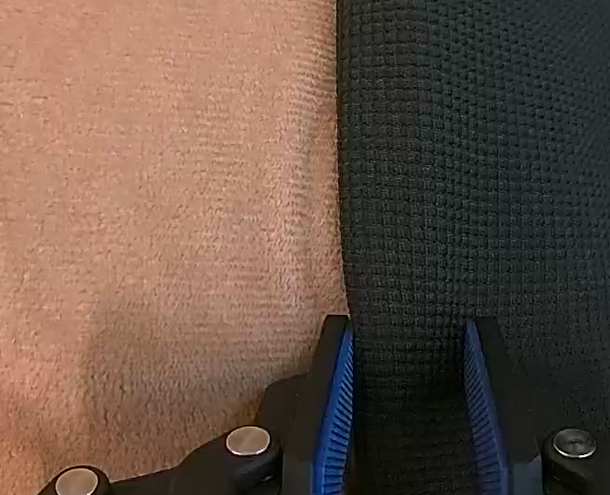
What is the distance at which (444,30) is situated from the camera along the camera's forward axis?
12.0 centimetres

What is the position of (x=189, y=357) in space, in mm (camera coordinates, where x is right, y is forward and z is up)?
(-23, 109, -22)

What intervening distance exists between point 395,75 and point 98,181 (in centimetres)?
6.6

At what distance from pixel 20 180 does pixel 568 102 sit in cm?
13.1

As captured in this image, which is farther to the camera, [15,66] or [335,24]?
[335,24]

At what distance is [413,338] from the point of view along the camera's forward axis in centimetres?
11.2

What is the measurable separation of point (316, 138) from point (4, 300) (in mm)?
74

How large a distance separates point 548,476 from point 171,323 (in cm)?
7.3

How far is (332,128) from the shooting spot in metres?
0.125

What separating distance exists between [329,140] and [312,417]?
6.3cm

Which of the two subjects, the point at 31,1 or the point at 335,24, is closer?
the point at 31,1

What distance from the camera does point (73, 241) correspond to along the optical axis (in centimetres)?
10.5

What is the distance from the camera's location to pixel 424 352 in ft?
0.369

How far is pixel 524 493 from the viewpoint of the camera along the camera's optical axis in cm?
6.8

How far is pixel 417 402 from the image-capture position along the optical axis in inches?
4.37

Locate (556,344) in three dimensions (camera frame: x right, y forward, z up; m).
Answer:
(0.057, 0.122, -0.024)

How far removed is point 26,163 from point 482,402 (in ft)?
0.309

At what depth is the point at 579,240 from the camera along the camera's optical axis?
0.129 m

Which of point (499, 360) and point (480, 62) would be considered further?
point (480, 62)

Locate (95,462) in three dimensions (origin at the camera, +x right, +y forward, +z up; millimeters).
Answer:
(-42, 101, -42)

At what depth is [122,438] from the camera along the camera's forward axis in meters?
0.103
